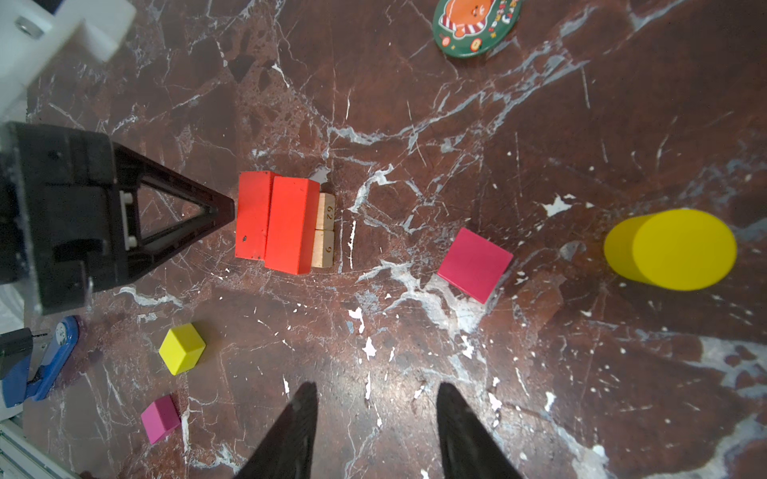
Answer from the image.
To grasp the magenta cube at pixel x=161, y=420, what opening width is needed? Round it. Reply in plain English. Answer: About 3 cm.
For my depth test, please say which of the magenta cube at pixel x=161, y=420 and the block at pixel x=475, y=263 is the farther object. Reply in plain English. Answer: That would be the magenta cube.
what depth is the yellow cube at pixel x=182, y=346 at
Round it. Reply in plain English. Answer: The depth is 24 cm.
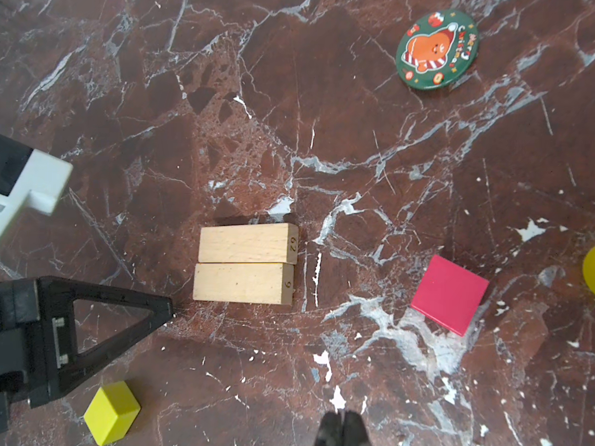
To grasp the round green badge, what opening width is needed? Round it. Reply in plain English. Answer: About 5 cm.
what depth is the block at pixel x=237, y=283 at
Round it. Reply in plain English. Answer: The depth is 23 cm.
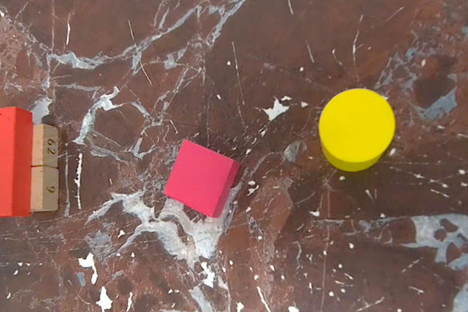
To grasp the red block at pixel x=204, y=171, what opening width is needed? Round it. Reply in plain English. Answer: About 3 cm.
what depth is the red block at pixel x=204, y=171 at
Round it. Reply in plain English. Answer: The depth is 20 cm.
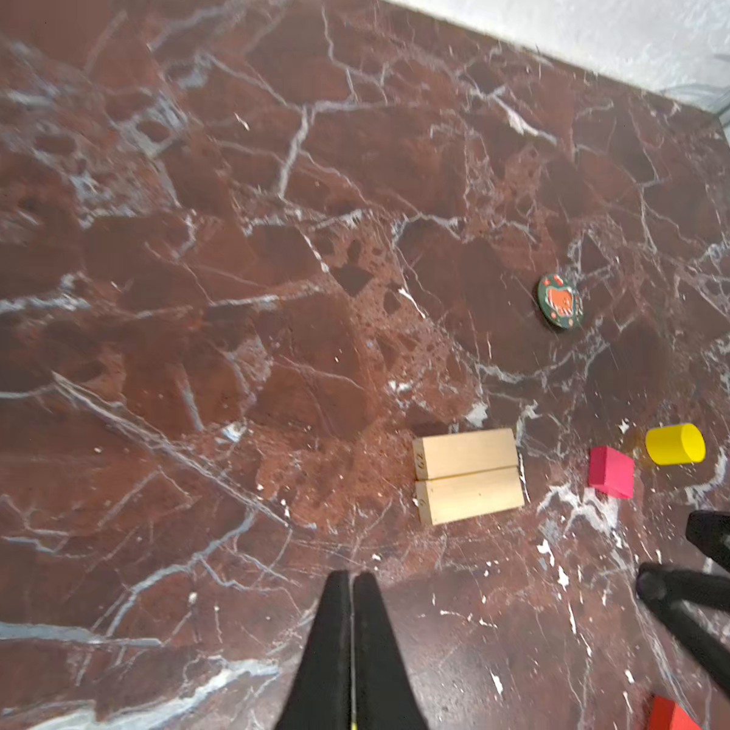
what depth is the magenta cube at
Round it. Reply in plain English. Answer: The depth is 32 cm.
